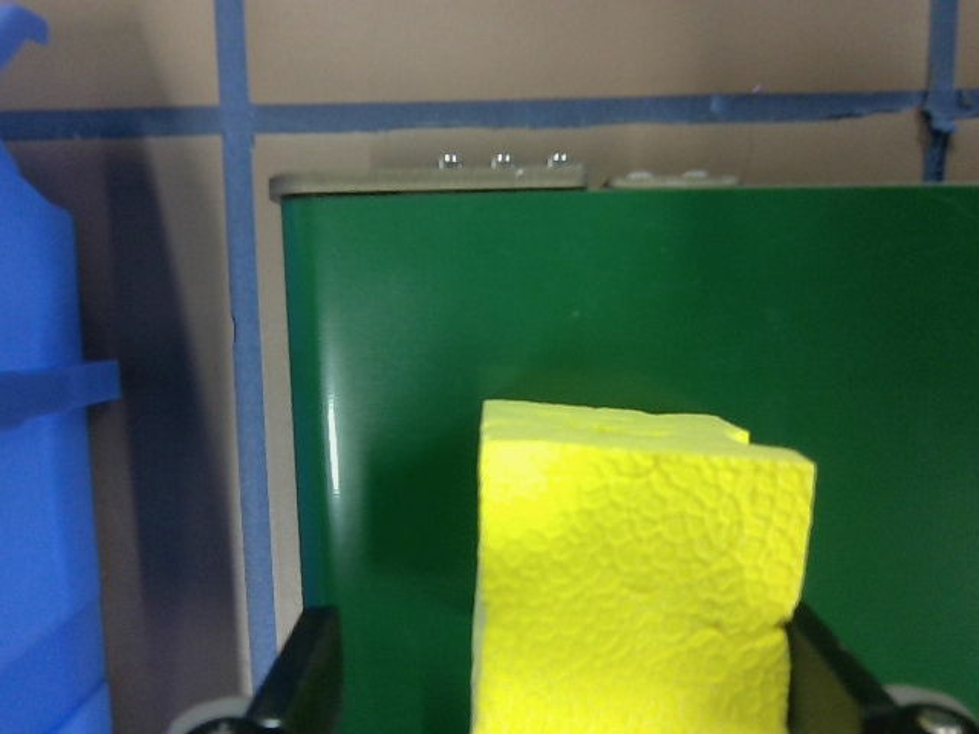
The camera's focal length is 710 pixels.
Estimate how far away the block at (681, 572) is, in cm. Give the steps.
Actual span: about 6.0 cm
Endpoints: (478, 566), (804, 577)
Apparent span = sqrt((804 - 478)^2 + (577 - 566)^2) = 326 px
Distance = focal length * actual span / apparent span = 710 * 6.0 / 326 = 13.1 cm
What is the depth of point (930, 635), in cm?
18.6
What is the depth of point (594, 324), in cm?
17.9
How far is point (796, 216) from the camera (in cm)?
17.7
